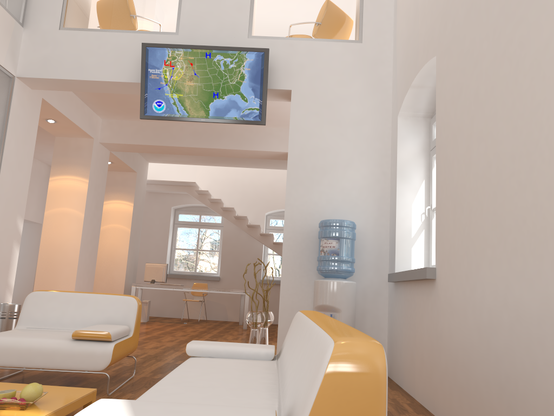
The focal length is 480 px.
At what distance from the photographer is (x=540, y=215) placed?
2017 millimetres

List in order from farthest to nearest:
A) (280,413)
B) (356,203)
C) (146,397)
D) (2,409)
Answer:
(356,203) > (2,409) > (146,397) > (280,413)

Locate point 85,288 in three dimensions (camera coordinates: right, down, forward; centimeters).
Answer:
(-306, 129, 766)

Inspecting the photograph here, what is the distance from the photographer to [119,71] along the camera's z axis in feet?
17.9

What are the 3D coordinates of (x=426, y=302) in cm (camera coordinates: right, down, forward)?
(112, 71, 359)

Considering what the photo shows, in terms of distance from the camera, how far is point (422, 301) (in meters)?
3.69

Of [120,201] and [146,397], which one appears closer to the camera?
[146,397]

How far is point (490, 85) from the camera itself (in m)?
2.61

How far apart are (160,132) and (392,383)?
17.7 feet

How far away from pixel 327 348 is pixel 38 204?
11364 mm

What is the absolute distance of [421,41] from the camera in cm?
418

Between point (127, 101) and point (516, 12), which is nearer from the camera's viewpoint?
point (516, 12)

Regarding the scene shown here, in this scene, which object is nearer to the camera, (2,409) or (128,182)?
(2,409)

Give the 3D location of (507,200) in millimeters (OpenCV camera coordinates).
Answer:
(1120, -36, 2335)

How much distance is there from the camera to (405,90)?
4686mm

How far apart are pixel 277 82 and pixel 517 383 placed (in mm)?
4069

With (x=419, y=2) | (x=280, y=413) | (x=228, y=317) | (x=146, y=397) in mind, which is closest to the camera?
(x=280, y=413)

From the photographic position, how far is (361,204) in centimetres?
514

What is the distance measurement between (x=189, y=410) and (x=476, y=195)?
6.74 ft

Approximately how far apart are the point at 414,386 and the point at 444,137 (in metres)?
1.96

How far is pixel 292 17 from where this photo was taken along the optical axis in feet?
18.2

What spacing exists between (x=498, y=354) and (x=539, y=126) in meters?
1.10

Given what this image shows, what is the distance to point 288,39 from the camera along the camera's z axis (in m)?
5.49
